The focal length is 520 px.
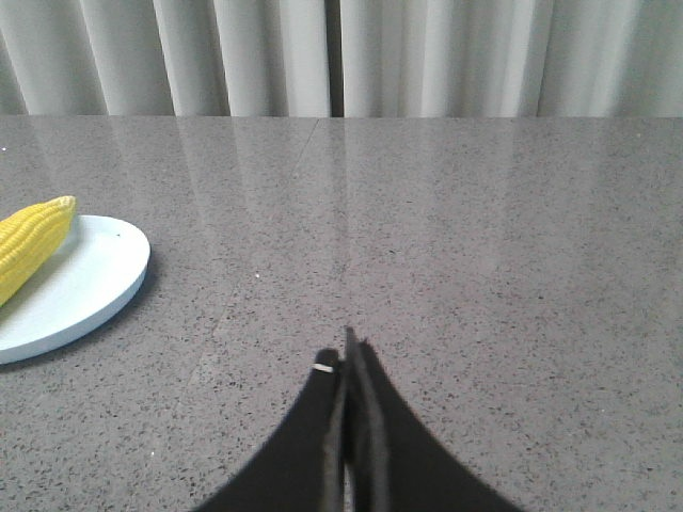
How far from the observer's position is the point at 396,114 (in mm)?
786

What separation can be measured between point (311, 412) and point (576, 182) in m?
0.545

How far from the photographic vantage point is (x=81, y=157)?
67.4 cm

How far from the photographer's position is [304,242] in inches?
18.72

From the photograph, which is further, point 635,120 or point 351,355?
point 635,120

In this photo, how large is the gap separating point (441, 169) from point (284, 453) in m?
0.557

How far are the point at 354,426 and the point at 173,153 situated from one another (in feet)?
2.109

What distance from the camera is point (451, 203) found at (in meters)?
0.531

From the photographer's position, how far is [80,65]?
2.662 feet

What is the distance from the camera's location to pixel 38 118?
0.815m

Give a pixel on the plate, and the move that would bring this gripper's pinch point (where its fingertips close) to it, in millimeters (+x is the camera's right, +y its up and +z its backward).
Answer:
(85,280), offset (-209, 2, -317)

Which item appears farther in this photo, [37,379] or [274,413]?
[37,379]

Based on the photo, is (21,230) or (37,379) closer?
(37,379)

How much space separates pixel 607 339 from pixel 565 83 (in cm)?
48.7

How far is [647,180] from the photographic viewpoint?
557 millimetres

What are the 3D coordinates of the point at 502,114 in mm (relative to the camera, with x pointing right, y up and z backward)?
(232, 183, -747)

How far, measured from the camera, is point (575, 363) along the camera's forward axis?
33.8 centimetres

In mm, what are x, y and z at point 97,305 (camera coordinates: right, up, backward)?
(-182, -47, -400)
